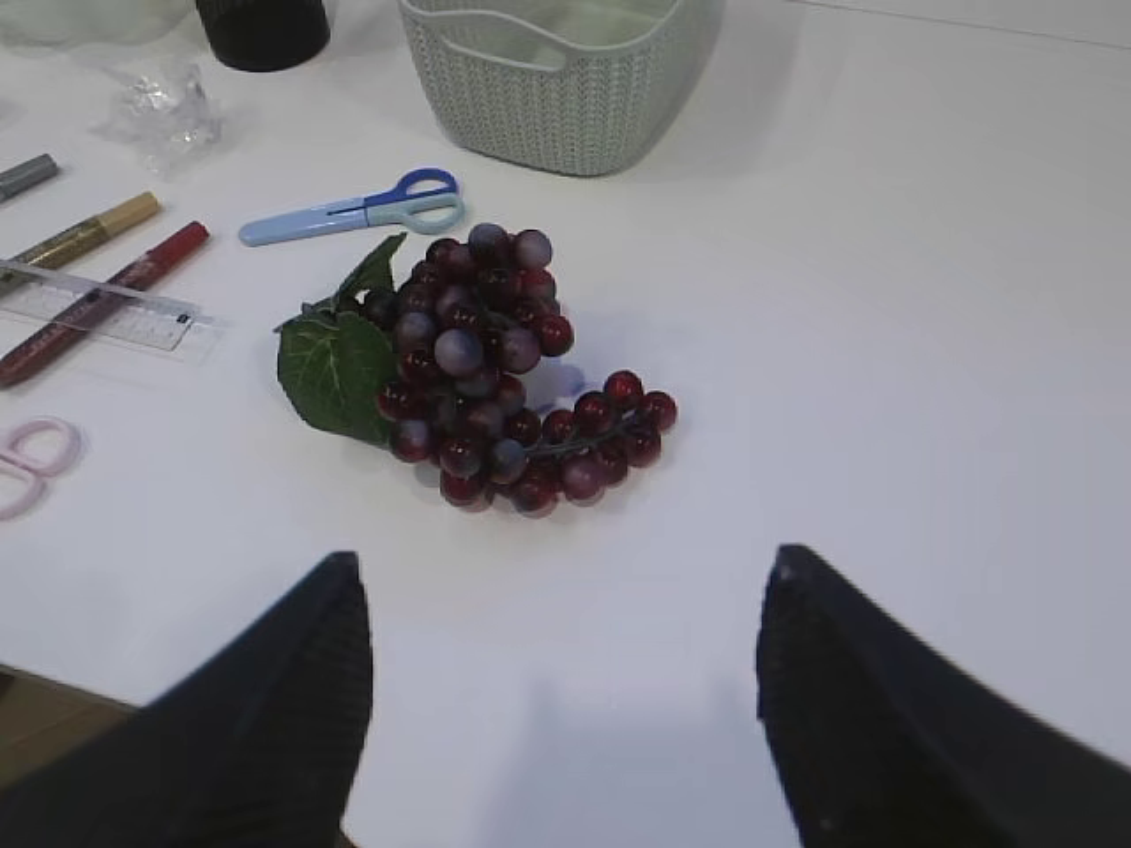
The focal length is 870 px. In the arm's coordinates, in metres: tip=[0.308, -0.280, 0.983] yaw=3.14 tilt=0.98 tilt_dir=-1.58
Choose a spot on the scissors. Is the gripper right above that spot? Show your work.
Scissors: pixel (22, 467)
Spot straight below the gripper: (541, 793)
Gap right in the picture ≈ -0.229 m
Gap up in the picture ≈ 0.138 m
Picture right, in the arm's axes = (cos(yaw), sin(yaw)) = (cos(3.14), sin(3.14)) = (-1.000, 0.002)
Picture up, in the arm's axes = (-sin(yaw), cos(yaw)) = (-0.002, -1.000)
Move = gap right · picture right + gap up · picture up = -0.229 · (-1.000, 0.002) + 0.138 · (-0.002, -1.000) = (0.229, -0.138) m
Goal = tip + move = (0.308, -0.280) + (0.229, -0.138) = (0.537, -0.418) m
Length of the move = √(0.229² + (-0.138)²) = 0.267 m
Lined up (within 0.02 m)? 0.267 ≥ 0.02, so no
